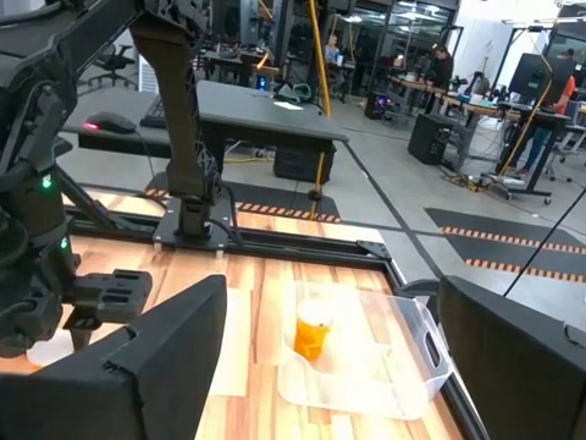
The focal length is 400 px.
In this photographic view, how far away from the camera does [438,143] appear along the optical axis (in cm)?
477.2

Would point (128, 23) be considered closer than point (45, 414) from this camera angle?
No

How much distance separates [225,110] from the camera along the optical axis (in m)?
1.126

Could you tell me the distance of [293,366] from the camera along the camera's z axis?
0.465 metres

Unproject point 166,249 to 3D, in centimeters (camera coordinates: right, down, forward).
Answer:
(-22.0, 5.2, 69.3)

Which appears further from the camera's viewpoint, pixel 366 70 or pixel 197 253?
pixel 366 70

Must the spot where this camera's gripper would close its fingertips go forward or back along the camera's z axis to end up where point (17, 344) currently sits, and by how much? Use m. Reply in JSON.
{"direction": "forward", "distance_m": 0.175}

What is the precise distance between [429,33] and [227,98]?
4778 millimetres

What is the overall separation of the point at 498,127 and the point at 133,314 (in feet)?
17.216

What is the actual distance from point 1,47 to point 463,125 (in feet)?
16.392

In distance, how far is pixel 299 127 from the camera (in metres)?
1.109

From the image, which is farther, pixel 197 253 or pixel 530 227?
pixel 530 227

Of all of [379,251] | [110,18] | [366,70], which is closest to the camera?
[110,18]

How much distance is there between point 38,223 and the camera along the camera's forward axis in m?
0.298

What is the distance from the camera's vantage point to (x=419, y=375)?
0.523m

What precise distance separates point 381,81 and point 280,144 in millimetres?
4962

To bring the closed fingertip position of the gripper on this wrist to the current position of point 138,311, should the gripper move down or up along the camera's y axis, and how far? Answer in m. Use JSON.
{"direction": "down", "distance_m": 0.062}

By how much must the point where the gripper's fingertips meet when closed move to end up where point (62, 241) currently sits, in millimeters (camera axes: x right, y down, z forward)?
(-203, -1, 220)

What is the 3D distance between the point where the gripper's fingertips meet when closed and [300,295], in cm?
48.3

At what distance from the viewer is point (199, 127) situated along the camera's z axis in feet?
1.963

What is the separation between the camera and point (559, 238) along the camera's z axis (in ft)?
11.217

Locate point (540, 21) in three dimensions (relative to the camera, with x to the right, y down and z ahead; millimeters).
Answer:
(2912, -2337, 4566)

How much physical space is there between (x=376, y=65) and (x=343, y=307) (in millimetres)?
5390

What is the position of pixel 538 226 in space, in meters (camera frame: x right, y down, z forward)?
(2.264, 0.061, 3.569)

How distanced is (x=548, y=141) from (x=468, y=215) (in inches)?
50.17

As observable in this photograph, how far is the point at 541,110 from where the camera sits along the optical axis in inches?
143.20

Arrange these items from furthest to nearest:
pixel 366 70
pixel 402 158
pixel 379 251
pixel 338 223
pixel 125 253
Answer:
pixel 366 70, pixel 402 158, pixel 338 223, pixel 379 251, pixel 125 253
